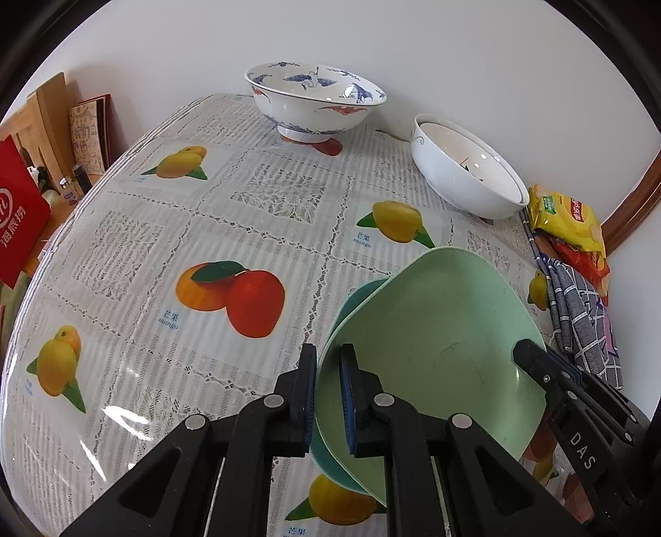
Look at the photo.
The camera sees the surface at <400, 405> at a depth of three inches.
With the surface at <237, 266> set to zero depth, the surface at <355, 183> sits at three inches.
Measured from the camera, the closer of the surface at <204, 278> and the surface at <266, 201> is the surface at <204, 278>.
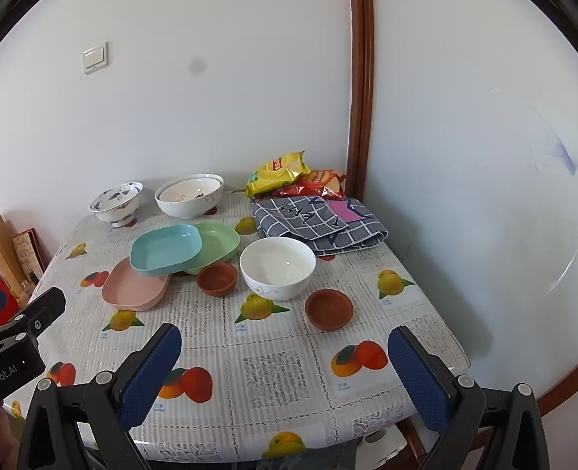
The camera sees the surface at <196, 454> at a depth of seven inches.
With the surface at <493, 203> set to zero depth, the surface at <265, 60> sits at ten inches.
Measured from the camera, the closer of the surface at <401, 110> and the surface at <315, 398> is the surface at <315, 398>.
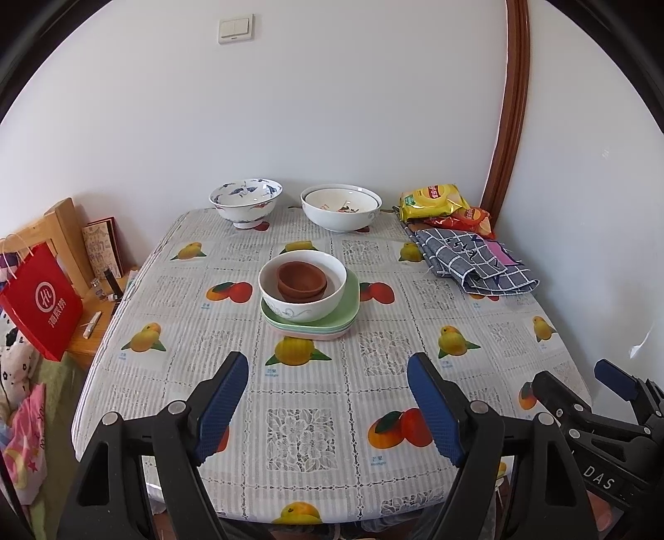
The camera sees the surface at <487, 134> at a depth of twenty-three inches.
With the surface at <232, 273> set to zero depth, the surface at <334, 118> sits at four inches.
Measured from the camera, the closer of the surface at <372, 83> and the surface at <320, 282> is the surface at <320, 282>.
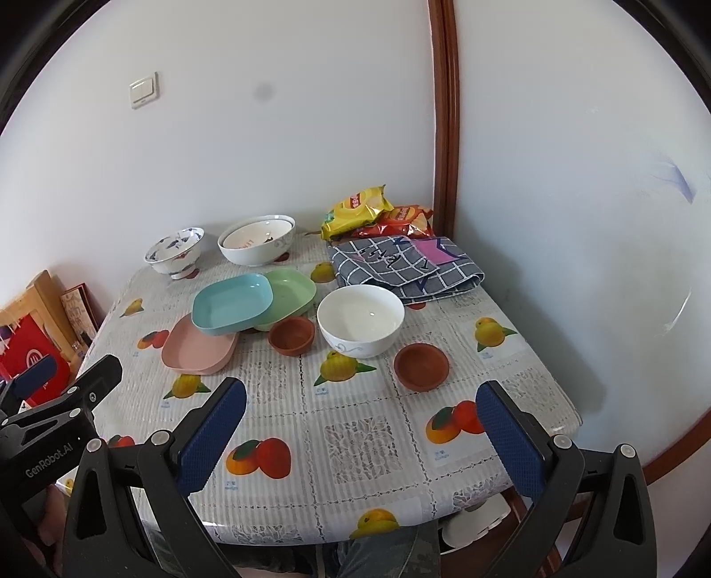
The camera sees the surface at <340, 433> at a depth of twelve inches.
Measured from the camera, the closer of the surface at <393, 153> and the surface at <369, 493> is the surface at <369, 493>.
